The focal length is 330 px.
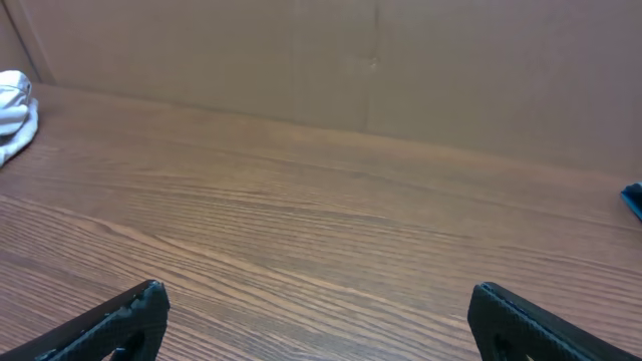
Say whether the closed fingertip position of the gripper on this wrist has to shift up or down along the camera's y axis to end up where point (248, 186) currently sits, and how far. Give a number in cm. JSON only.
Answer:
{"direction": "up", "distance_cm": 2.5}

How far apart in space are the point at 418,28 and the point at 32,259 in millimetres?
586

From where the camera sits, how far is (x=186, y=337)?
0.265m

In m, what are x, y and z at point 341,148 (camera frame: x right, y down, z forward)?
(0.041, -0.053, 0.571)

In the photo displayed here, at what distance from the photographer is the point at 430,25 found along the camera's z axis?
509 mm

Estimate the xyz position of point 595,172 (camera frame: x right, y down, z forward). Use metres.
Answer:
(0.457, -0.010, 0.531)

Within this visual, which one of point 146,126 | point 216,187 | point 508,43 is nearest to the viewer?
point 216,187

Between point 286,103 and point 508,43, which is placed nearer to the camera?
point 508,43

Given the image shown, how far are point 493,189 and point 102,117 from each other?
733mm

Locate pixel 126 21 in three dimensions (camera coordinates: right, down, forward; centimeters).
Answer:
(-40.0, -33.0, 67.5)

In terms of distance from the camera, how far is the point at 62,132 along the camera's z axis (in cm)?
59.0

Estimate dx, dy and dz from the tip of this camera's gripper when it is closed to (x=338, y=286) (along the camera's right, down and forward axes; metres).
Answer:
(0.020, 0.069, 0.221)

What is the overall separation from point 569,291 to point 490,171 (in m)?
0.238

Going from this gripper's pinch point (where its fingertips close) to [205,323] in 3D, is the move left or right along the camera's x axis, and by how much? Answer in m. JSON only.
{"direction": "left", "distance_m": 0.096}

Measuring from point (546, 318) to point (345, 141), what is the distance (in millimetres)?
537

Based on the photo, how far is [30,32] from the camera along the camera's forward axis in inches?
30.48

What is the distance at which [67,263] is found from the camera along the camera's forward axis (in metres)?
0.327

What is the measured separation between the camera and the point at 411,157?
0.554m

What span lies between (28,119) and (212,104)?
32.3 centimetres

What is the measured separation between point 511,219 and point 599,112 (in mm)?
254

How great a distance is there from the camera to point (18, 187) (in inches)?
17.24

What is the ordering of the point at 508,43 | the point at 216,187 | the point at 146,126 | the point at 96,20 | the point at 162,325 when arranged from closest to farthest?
the point at 162,325 < the point at 216,187 < the point at 508,43 < the point at 146,126 < the point at 96,20

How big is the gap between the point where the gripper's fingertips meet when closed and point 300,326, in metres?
0.205

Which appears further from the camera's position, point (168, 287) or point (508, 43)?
point (508, 43)

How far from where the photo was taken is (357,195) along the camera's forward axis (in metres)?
0.452

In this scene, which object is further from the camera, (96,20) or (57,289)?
(96,20)

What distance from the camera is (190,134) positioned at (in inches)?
23.70
